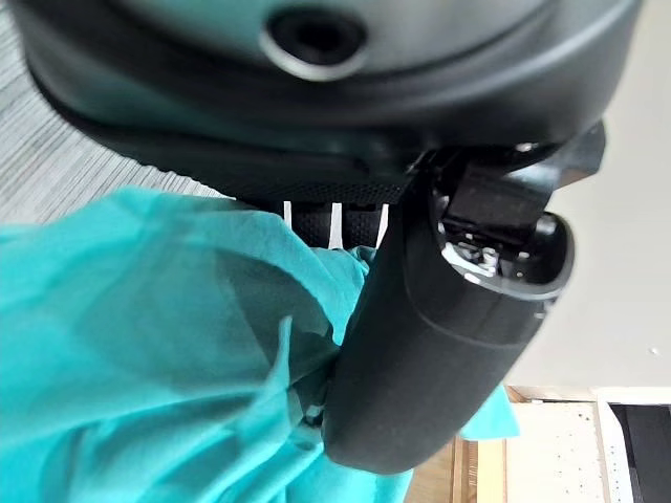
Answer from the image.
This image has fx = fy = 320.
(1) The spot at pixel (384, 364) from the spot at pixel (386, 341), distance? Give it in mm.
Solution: approx. 6 mm
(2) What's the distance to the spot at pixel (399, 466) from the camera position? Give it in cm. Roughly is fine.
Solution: approx. 9 cm
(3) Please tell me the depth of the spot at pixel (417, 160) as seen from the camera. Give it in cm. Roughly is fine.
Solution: approx. 6 cm
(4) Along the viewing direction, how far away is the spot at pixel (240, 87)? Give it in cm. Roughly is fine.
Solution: approx. 5 cm
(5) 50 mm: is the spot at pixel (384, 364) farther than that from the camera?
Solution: yep
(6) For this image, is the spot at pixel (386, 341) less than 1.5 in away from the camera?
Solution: nope
